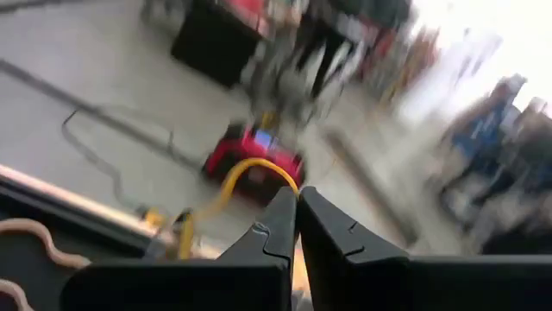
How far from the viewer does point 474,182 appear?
3.523 meters

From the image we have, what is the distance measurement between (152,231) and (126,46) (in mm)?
2365

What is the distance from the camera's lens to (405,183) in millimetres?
3758

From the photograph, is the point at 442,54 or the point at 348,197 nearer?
the point at 348,197

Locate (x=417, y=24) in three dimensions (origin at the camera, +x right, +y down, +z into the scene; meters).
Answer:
(1.660, -1.494, 3.211)

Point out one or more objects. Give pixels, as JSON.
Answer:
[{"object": "yellow band", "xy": [231, 179]}]

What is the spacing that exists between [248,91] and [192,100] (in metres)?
0.757

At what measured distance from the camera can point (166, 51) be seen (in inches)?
102.16

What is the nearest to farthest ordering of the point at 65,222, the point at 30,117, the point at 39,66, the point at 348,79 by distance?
the point at 65,222 < the point at 30,117 < the point at 39,66 < the point at 348,79

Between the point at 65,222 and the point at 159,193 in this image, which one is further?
the point at 159,193

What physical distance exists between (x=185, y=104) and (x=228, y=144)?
0.882 meters

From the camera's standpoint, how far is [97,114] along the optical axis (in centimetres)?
157.6

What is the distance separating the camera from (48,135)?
1.318 metres

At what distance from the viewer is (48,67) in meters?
1.612

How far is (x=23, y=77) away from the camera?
1.465m

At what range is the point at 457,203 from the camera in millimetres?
3645

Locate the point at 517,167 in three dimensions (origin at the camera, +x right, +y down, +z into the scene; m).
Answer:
(2.824, 0.152, 3.211)

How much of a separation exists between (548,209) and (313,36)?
311.7 cm
